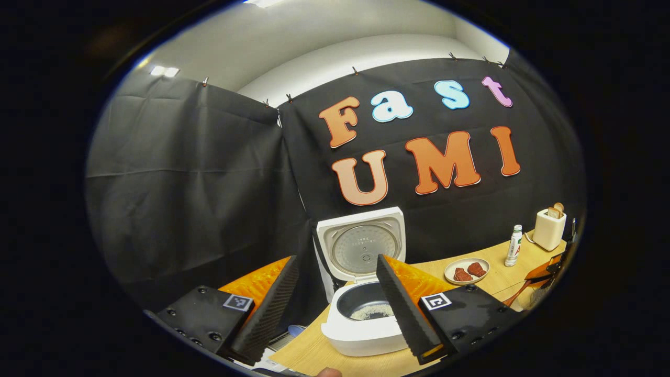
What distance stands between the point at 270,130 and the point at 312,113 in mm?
343

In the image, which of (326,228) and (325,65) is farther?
(325,65)

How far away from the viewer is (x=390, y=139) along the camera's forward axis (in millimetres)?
841

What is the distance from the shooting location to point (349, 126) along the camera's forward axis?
37.90 inches

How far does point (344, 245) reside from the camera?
0.447m

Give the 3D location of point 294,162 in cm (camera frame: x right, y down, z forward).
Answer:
(-28.2, -23.9, 117.3)

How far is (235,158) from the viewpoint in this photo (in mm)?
752

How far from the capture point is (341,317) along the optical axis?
0.308 m

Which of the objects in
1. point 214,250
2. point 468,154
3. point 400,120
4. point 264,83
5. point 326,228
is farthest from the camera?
point 264,83

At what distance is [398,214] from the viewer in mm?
401

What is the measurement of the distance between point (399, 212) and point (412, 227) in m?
0.518

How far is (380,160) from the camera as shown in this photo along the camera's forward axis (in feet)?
2.891

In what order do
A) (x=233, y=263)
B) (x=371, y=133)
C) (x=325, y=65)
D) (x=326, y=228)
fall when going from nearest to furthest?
(x=326, y=228), (x=233, y=263), (x=371, y=133), (x=325, y=65)

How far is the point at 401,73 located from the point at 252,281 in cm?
124.0

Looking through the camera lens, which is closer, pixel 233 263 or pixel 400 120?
pixel 233 263

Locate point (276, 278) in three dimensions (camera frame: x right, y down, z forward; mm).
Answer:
(-41, 71, 101)

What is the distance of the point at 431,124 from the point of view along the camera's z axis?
718 millimetres

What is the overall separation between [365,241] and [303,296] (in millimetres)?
817

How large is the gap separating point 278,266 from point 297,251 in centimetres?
93.0

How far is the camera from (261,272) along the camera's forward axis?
4.16 inches

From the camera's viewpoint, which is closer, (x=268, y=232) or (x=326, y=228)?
(x=326, y=228)

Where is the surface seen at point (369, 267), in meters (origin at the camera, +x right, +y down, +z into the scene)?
(0.109, 0.265, 0.452)

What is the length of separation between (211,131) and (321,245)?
79.3 centimetres
